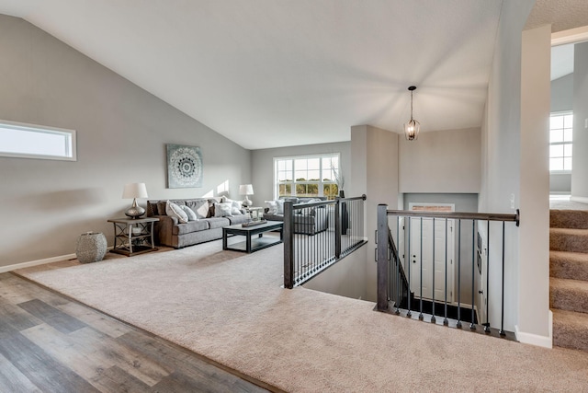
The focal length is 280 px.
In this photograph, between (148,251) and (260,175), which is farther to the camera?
(260,175)

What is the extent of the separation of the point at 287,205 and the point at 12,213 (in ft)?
14.0

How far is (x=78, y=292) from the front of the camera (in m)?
3.19

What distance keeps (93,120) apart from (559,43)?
6385 millimetres

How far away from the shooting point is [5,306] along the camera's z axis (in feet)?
9.36

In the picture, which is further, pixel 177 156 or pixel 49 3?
pixel 177 156

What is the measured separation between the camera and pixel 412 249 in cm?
718

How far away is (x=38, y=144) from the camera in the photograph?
14.6 feet

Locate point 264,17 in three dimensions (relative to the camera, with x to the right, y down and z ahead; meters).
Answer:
(-0.37, -2.20, 3.44)

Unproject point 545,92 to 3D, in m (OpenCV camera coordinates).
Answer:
(1.69, -0.70, 1.87)

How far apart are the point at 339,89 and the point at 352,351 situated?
3.94 m

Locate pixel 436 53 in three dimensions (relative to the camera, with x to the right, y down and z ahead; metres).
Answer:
(1.81, -1.80, 3.53)

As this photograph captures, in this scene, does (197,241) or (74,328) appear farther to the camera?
(197,241)

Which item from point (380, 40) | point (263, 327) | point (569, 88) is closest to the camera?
point (263, 327)

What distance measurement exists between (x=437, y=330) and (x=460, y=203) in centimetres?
501

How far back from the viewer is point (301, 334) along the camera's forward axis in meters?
2.22

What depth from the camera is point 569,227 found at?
2492 mm

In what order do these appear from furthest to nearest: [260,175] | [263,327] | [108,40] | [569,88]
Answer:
[260,175] → [569,88] → [108,40] → [263,327]

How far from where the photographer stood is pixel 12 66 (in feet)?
13.6

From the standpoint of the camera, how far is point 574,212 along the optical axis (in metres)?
2.44

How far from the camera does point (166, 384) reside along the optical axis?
5.57 feet

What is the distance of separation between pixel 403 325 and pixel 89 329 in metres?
2.66

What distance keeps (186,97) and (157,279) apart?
390cm
